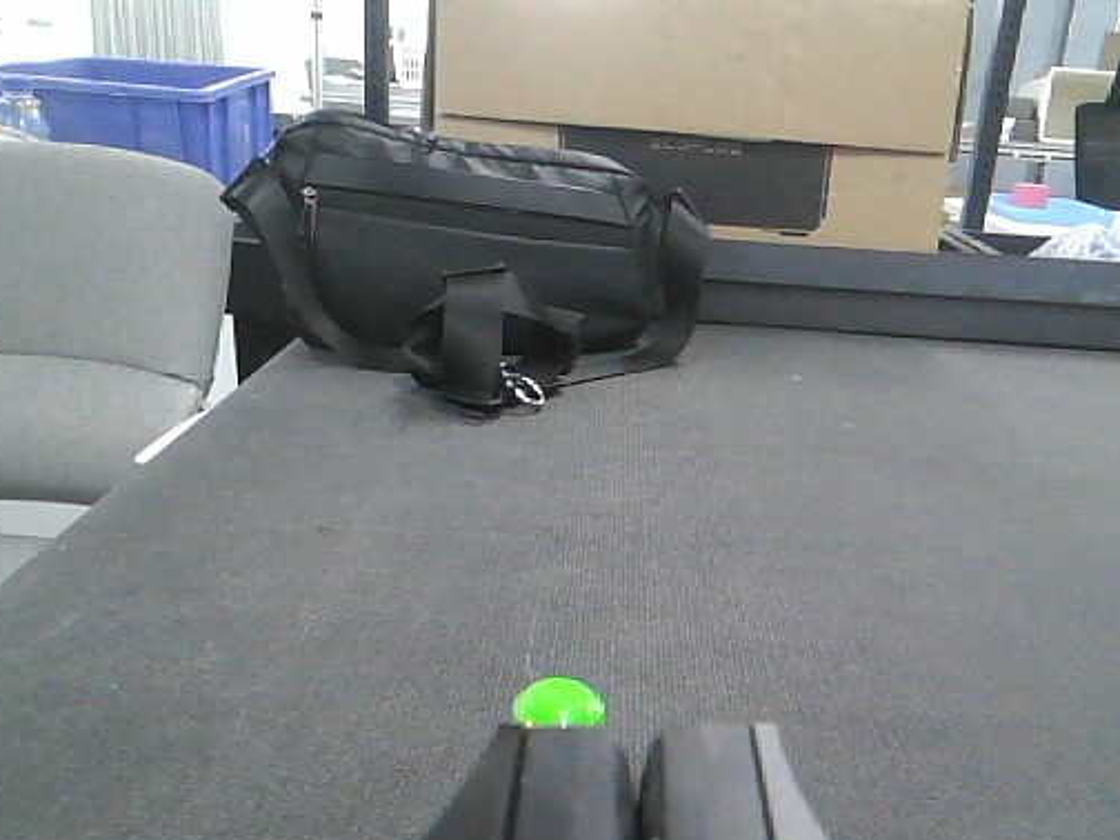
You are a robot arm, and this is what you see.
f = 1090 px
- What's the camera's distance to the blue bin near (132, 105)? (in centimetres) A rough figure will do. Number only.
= 147
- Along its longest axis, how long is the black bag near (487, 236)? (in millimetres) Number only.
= 347
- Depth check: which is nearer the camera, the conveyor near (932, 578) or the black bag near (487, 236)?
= conveyor
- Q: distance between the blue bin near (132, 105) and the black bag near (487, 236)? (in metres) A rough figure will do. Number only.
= 0.90
